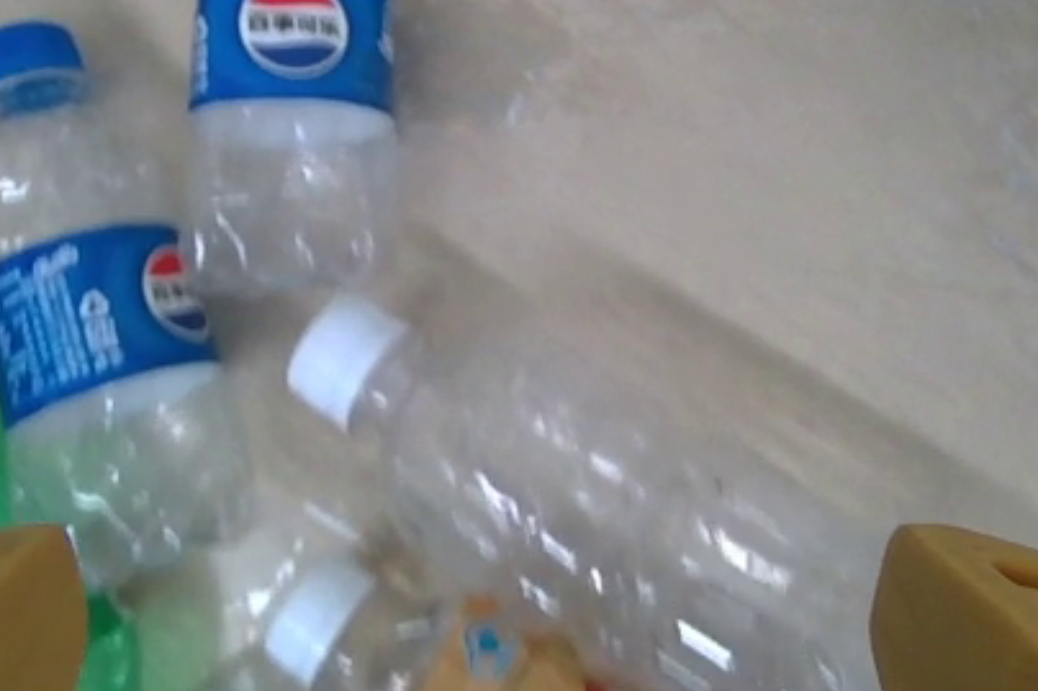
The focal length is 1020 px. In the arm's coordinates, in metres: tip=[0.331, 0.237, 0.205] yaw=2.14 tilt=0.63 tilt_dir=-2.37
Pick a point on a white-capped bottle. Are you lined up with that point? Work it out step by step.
White-capped bottle: pixel (633, 545)
Going straight down, the gripper lands at: (573, 441)
Error right in the picture ≈ 0.013 m
Error up in the picture ≈ -0.022 m
Picture right, in the arm's axes = (cos(yaw), sin(yaw)) = (cos(2.14), sin(2.14)) = (-0.539, 0.842)
Picture up, in the arm's axes = (-sin(yaw), cos(yaw)) = (-0.842, -0.539)
Move = error right × picture right + error up × picture up = 0.013 × (-0.539, 0.842) + (-0.022) × (-0.842, -0.539) = (0.012, 0.023) m
New position = tip + move = (0.331, 0.237) + (0.012, 0.023) = (0.343, 0.260) m
Distance to move = √(0.012² + 0.023²) = 0.026 m
Lined up (within 0.02 m)? 0.026 ≥ 0.02, so no
